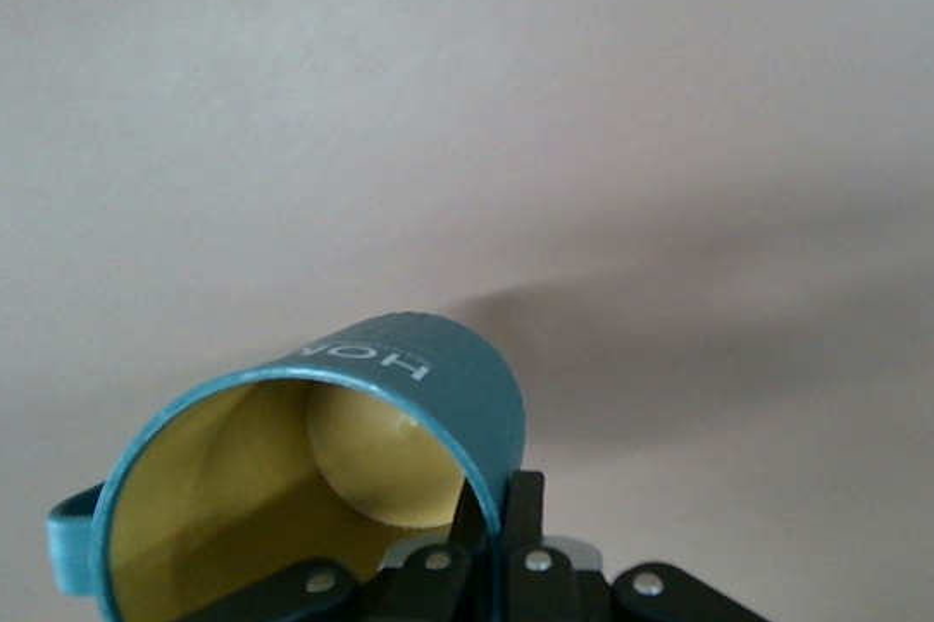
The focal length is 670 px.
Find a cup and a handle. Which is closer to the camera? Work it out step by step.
Cup: at (326, 440), depth ≈ 21.7 cm
Handle: at (71, 543), depth ≈ 14.7 cm
Comparison: 14.7 < 21.7
Closer to the camera: handle
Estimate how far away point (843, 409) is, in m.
0.32
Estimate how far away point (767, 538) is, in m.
0.33
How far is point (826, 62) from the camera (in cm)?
28.6
